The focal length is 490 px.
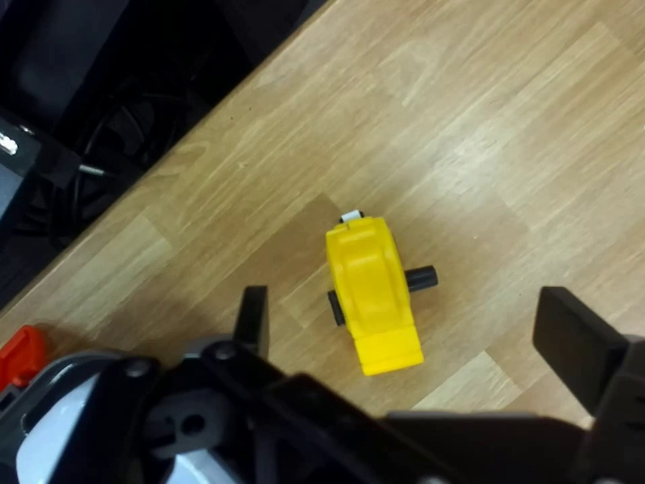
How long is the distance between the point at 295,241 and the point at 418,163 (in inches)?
2.80

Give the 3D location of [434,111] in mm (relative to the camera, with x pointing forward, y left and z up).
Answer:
(238, -54, 63)

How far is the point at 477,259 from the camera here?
240 mm

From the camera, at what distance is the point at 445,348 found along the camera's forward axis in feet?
0.796

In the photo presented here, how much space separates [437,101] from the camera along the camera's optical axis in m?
0.238

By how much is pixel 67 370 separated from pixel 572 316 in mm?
200

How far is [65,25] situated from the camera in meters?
0.251

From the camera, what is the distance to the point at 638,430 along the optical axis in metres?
0.084

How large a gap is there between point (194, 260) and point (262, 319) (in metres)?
0.126

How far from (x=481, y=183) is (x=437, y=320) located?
7.0 cm

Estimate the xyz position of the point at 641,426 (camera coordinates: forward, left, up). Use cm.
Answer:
(8.5, -5.5, -3.2)

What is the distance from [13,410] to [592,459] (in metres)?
0.227

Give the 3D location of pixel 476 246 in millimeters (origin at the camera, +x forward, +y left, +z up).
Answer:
(240, -74, -2)

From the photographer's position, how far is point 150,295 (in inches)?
9.88

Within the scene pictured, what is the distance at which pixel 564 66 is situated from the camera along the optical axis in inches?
9.20

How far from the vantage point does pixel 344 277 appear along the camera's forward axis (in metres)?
0.199

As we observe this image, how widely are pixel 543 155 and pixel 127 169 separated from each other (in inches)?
8.98

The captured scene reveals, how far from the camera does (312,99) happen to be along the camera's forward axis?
9.53 inches
